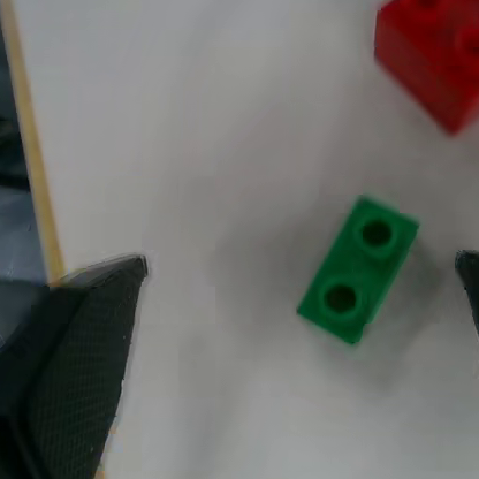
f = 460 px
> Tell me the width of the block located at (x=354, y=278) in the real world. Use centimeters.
1.6 centimeters
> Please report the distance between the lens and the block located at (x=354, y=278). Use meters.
0.106 meters
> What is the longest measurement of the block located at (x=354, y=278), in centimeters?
3.2 centimeters
